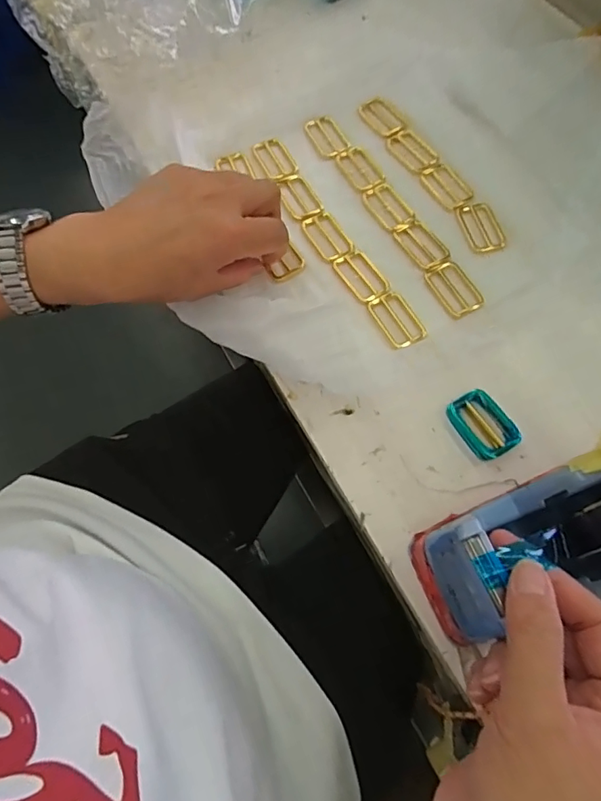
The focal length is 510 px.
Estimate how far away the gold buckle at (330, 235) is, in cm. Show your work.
Opposite edges: (311, 216), (342, 258)
True size: about 4.6 cm
Apparent size = sqrt((342 - 311)^2 + (258 - 216)^2) = 52 px
Depth = focal length * true size / apparent size = 510 * 4.6 / 52 = 45.1 cm
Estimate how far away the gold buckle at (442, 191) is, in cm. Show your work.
Opposite edges: (428, 167), (462, 205)
True size: about 4.6 cm
Apparent size = sqrt((462 - 428)^2 + (205 - 167)^2) = 51 px
Depth = focal length * true size / apparent size = 510 * 4.6 / 51 = 46.0 cm
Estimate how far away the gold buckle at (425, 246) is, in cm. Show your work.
Opposite edges: (402, 224), (437, 265)
True size: about 4.7 cm
Apparent size = sqrt((437 - 402)^2 + (265 - 224)^2) = 54 px
Depth = focal length * true size / apparent size = 510 * 4.7 / 54 = 44.4 cm
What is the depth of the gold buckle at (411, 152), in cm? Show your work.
Opposite edges: (393, 134), (429, 168)
True size: about 4.7 cm
Apparent size = sqrt((429 - 393)^2 + (168 - 134)^2) = 50 px
Depth = focal length * true size / apparent size = 510 * 4.7 / 50 = 47.9 cm
